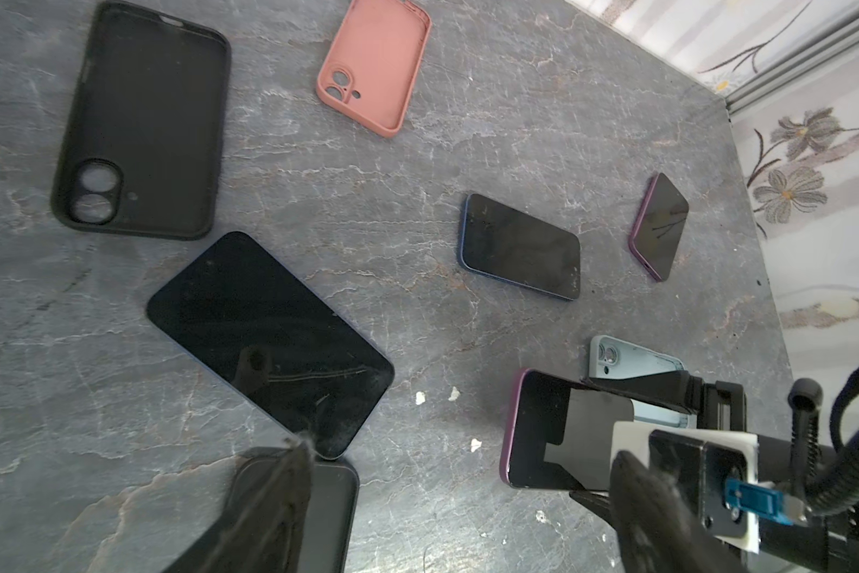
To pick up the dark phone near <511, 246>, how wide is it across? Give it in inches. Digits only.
3
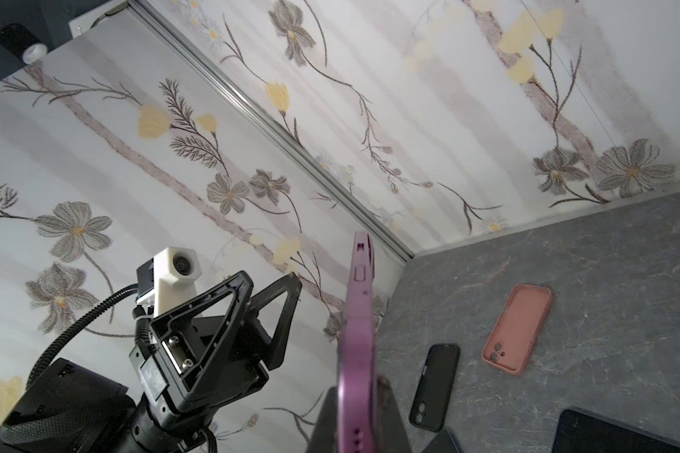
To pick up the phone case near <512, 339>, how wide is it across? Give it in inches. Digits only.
3
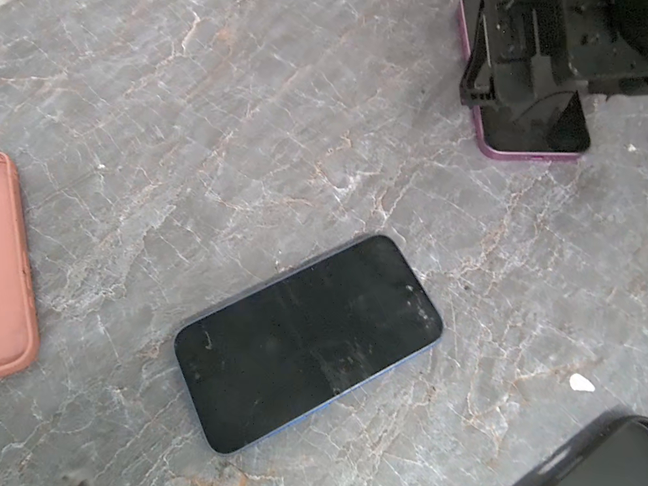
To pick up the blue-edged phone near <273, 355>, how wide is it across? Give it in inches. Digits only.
3
